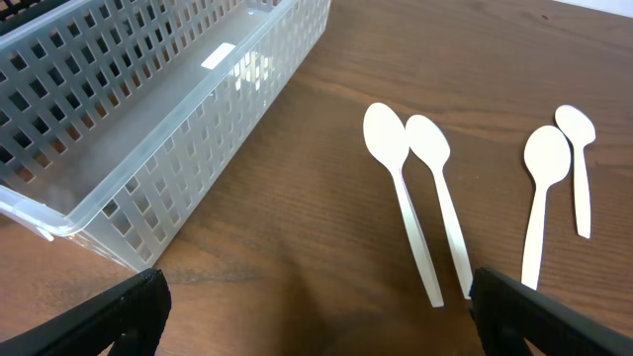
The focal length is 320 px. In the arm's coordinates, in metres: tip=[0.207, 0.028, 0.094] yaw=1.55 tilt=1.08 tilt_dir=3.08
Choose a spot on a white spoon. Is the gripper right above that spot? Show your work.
White spoon: pixel (575, 124)
Going straight down, the gripper lands at: (296, 352)
Error right in the image ~ 0.272 m
Error up in the image ~ 0.210 m
Image right, in the arm's axes = (cos(yaw), sin(yaw)) = (cos(1.55), sin(1.55)) = (0.021, 1.000)
Image up, in the arm's axes = (-sin(yaw), cos(yaw)) = (-1.000, 0.021)
Move = error right * image right + error up * image up = 0.272 * (0.021, 1.000) + 0.210 * (-1.000, 0.021) = (-0.204, 0.276) m
Target = tip + move = (0.207, 0.028) + (-0.204, 0.276) = (0.003, 0.304) m
Length of the move = sqrt((-0.204)**2 + 0.276**2) = 0.343 m
Lined up (within 0.02 m)? 0.343 >= 0.02, so no
